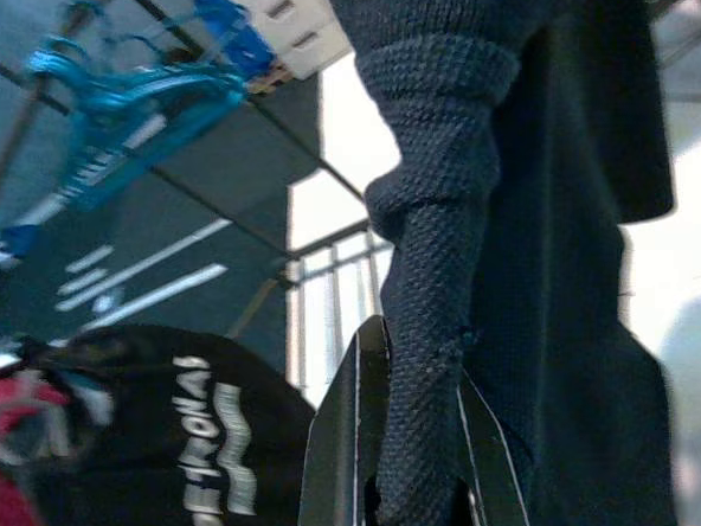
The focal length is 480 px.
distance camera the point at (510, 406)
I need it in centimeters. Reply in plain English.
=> The distance between the lens and the point at (510, 406) is 9.5 centimeters.
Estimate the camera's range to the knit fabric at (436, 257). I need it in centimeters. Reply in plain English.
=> The camera is separated from the knit fabric at (436, 257) by 6.7 centimeters.
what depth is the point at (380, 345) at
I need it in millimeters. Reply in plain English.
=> In this image, the depth of the point at (380, 345) is roughly 87 millimeters.
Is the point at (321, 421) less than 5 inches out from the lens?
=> Yes
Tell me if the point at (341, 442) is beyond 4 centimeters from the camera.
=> Yes
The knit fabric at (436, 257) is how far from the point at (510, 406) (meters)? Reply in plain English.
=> Measured point to point, the point at (510, 406) and the knit fabric at (436, 257) are 0.045 meters apart.
